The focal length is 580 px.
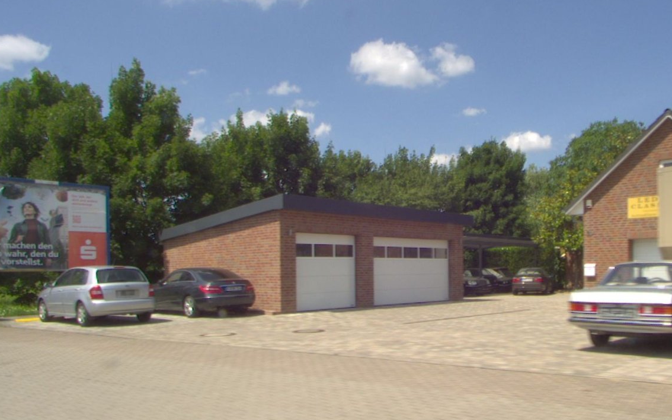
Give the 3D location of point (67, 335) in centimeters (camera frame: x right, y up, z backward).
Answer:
(-574, -262, -1303)

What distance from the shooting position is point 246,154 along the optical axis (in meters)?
28.2

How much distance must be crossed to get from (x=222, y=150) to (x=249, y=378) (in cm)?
1804

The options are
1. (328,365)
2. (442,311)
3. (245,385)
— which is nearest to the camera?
(245,385)

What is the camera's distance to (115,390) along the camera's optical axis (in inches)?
285

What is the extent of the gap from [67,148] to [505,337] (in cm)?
1940

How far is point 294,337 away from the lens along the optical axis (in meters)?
11.7

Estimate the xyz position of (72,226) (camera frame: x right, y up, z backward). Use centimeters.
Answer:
(-867, -61, -2051)

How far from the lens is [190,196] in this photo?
25237mm

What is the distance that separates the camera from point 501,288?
3141cm

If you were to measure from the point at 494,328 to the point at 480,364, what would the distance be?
5.20m

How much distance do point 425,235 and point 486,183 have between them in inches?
824

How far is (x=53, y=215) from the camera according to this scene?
20.2m

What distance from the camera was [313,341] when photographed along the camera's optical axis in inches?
423

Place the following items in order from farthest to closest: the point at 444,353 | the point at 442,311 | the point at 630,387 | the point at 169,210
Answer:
1. the point at 169,210
2. the point at 442,311
3. the point at 444,353
4. the point at 630,387

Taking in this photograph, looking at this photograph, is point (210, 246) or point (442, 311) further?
point (210, 246)

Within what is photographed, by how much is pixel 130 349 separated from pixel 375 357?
470 cm

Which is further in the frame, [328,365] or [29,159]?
[29,159]

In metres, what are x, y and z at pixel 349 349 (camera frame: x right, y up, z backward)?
(0.23, -2.24, -9.61)

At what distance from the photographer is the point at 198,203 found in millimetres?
24075

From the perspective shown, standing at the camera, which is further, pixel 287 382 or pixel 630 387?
pixel 287 382

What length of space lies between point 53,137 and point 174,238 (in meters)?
5.63

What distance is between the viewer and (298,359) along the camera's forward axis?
8804mm
